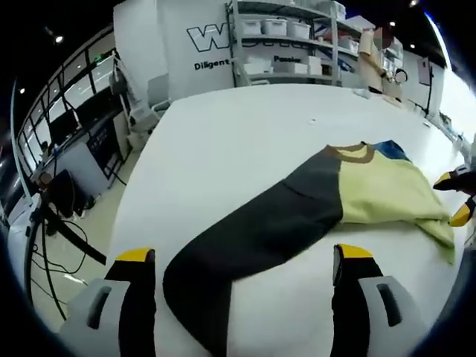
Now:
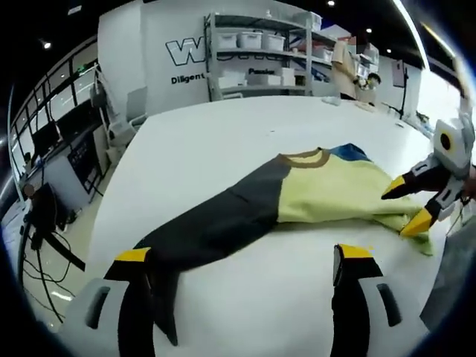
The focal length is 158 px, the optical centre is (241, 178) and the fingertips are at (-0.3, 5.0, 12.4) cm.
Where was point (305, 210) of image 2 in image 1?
[366, 210]
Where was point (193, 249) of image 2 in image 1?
[250, 253]
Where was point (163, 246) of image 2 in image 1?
[213, 251]
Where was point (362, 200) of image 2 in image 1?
[408, 202]
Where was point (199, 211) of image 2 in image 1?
[254, 206]
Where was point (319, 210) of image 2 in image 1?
[378, 211]
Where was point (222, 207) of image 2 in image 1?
[278, 202]
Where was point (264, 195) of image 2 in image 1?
[321, 190]
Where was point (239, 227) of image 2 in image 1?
[299, 227]
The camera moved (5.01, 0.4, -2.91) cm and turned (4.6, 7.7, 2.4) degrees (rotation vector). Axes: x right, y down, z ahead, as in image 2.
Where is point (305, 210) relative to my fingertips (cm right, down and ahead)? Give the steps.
Same point in image 1: (366, 210)
Lens distortion: too large to triangulate
Depth ≈ 19.5 cm
Right of the camera ≈ 8.5 cm
Down from the camera ≈ 4.3 cm
Offset = (right, down, depth) − fingertips = (8.5, 4.3, 19.5) − (-0.3, 5.0, 12.4) = (8.8, -0.7, 7.1) cm
Is that point where the fingertips would close? no
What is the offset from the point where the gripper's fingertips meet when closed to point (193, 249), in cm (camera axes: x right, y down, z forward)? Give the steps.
Same point in image 1: (250, 253)
Lens distortion: too large to triangulate
Depth ≈ 16.9 cm
Right of the camera ≈ -5.7 cm
Down from the camera ≈ 8.4 cm
Offset = (right, down, depth) − fingertips = (-5.7, 8.4, 16.9) − (-0.3, 5.0, 12.4) = (-5.4, 3.4, 4.5) cm
Is that point where the fingertips would close? no
